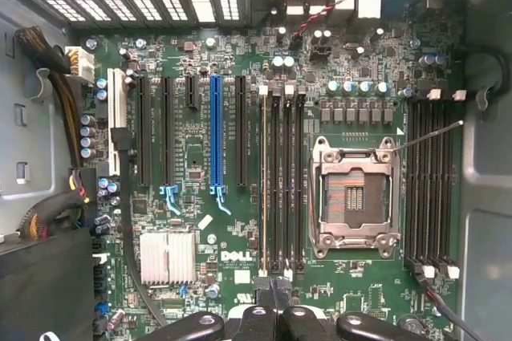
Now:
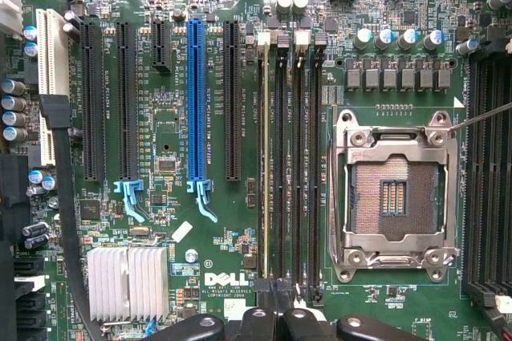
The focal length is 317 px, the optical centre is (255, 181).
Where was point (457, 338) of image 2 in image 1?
[401, 298]
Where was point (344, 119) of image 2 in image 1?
[320, 142]
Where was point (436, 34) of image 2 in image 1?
[382, 85]
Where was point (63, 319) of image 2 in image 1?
[119, 285]
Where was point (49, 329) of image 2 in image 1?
[109, 292]
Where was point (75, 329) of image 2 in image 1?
[127, 292]
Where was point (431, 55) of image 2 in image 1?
[381, 98]
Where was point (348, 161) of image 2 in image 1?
[322, 172]
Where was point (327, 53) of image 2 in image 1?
[308, 96]
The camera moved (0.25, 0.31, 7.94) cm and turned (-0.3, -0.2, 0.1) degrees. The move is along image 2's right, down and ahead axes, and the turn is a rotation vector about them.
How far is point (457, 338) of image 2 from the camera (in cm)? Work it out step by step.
Same point in image 1: (401, 298)
Lens distortion: small
With the camera's turn undone = (401, 298) rotated by (0.3, 0.2, -0.1) degrees = (402, 296)
Disparity in x = 402 - 457 = -55 px
Pixels from centre = 402 - 255 = 147 px
Depth = (focal length · move right - pixels from centre · move ahead) / disparity = (317 · 0.25 - 147 · 7.94) / (-55) = (79.25 - 1167.18) / (-55) = -1087.93 / (-55) = 19.8 cm
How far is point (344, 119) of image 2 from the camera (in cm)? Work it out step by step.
Same point in image 1: (320, 142)
Lens distortion: small
With the camera's turn undone = (320, 142) rotated by (0.3, 0.2, -0.1) degrees = (321, 140)
Disparity in x = 321 - 344 = -23 px
Pixels from centre = 321 - 255 = 66 px
Depth = (focal length · move right - pixels from centre · move ahead) / disparity = (317 · 0.25 - 66 · 7.94) / (-23) = (79.25 - 524.04) / (-23) = -444.79 / (-23) = 19.3 cm
